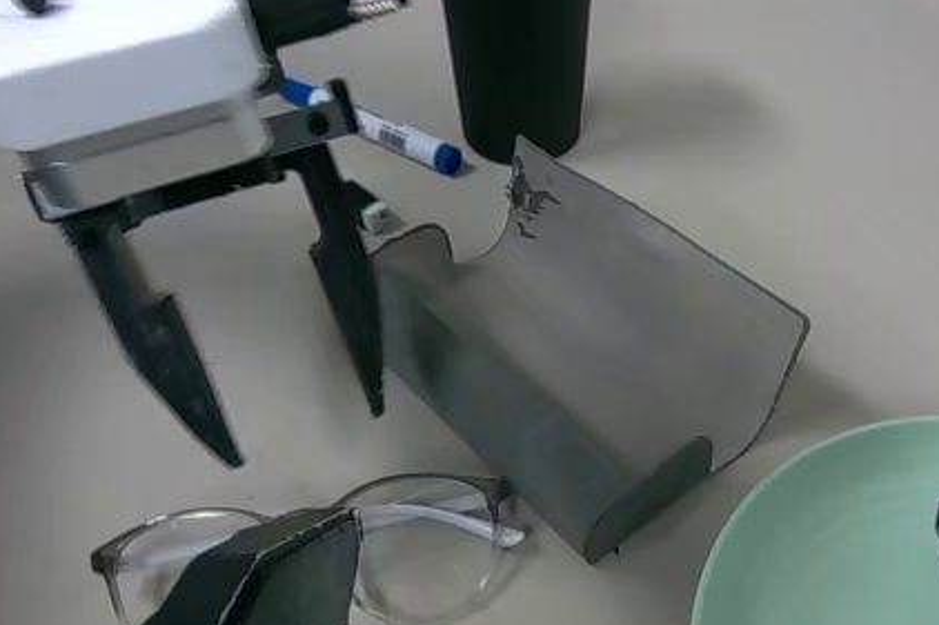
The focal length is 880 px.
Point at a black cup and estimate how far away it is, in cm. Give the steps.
Location: (519, 21)
Edge pixels: (448, 35), (588, 35)
Span in the image = 588 - 448 = 140 px
True span ~ 5.9 cm
Distance from the camera = focal length * true span / span in the image = 880 * 5.9 / 140 = 37.1 cm
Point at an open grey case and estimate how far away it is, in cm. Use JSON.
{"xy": [575, 385], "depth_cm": 31.8}
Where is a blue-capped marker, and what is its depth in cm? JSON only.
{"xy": [383, 132], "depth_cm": 41.4}
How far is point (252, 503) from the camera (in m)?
0.294
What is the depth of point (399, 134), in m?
0.410
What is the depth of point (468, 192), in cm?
39.9
